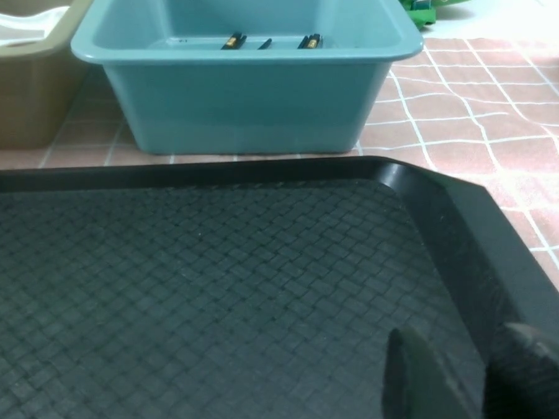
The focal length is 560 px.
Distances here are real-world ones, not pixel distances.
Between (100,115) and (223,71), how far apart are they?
0.164 meters

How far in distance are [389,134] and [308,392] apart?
0.262 m

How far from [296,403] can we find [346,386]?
0.026 metres

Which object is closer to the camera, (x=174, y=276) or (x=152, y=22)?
(x=174, y=276)

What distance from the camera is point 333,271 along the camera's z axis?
0.335m

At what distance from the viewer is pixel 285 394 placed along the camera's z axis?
0.267m

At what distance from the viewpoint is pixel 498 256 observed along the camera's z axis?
0.304 metres

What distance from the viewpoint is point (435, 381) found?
90 mm

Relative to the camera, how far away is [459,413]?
3.32 inches

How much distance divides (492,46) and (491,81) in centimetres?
8.8

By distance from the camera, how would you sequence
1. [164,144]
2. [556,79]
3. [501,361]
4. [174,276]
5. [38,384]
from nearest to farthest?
[501,361] → [38,384] → [174,276] → [164,144] → [556,79]

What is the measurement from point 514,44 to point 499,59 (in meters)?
0.050

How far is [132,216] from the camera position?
371mm

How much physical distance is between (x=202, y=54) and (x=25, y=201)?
15.7cm

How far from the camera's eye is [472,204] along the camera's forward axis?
1.127ft

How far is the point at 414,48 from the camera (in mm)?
377

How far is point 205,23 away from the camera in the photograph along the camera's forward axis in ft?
2.003

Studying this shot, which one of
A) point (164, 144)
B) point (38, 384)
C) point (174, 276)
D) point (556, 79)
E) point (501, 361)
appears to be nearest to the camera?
point (501, 361)

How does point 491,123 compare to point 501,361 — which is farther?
point 491,123

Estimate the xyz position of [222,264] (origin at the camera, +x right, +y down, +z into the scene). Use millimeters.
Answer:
(-34, 34, 337)

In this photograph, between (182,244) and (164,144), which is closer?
(182,244)

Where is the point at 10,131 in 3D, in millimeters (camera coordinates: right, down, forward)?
(-202, -59, 417)

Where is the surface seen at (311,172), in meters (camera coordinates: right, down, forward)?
(0.023, -0.027, 0.409)
